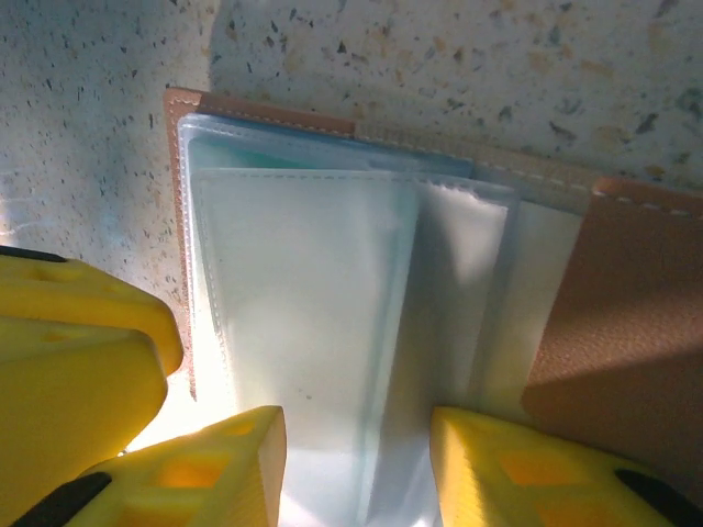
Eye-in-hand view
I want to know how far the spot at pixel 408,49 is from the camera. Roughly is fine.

7 cm

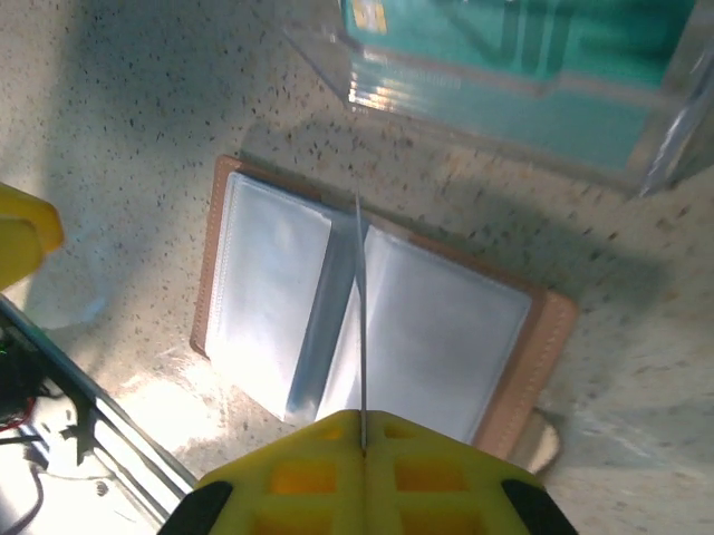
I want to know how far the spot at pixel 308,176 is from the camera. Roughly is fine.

18 cm

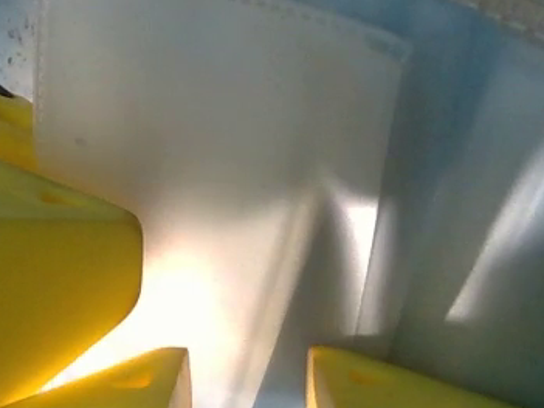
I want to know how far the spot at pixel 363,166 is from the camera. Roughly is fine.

8 cm

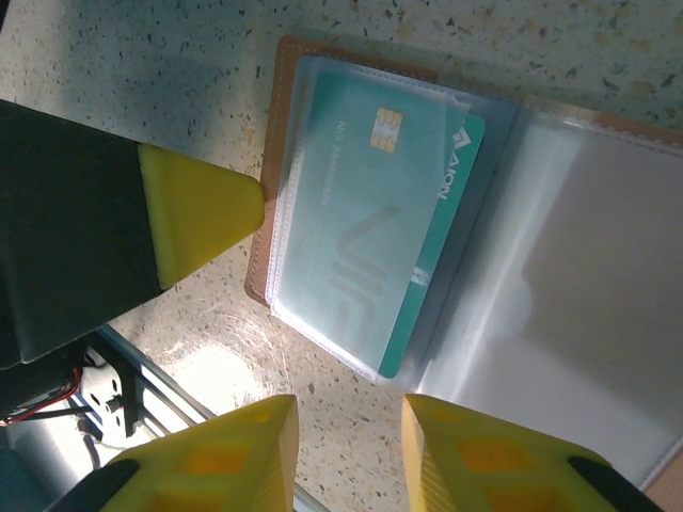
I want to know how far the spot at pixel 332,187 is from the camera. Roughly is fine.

13 cm

